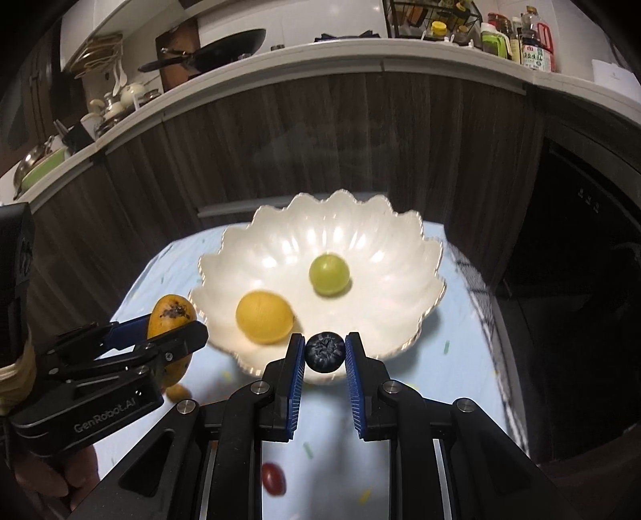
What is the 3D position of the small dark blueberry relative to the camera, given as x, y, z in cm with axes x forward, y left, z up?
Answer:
(11.3, -0.1, -3.4)
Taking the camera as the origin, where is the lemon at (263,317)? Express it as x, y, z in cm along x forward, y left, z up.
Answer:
(22.9, 5.8, -3.9)
